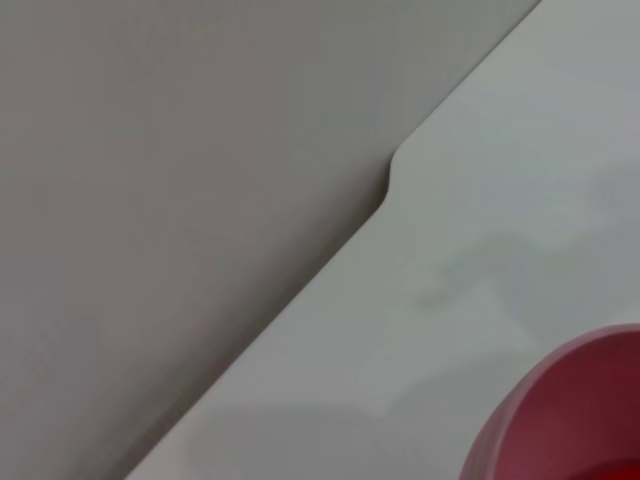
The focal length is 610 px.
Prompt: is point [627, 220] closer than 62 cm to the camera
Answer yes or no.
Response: yes

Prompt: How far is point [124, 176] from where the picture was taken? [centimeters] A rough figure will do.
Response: 27

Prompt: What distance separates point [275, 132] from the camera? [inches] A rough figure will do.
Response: 13

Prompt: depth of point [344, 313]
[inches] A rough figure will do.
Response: 15

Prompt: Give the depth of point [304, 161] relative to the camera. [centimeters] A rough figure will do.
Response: 37

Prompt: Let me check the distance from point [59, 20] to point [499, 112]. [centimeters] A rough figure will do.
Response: 34

